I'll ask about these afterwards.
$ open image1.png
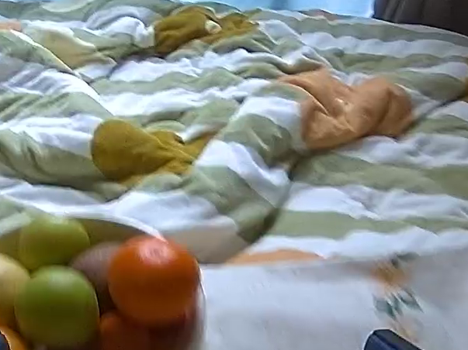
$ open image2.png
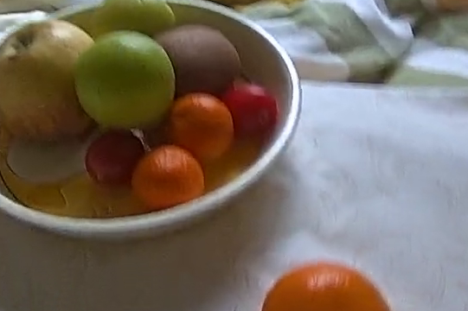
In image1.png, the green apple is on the left.
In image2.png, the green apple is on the left.
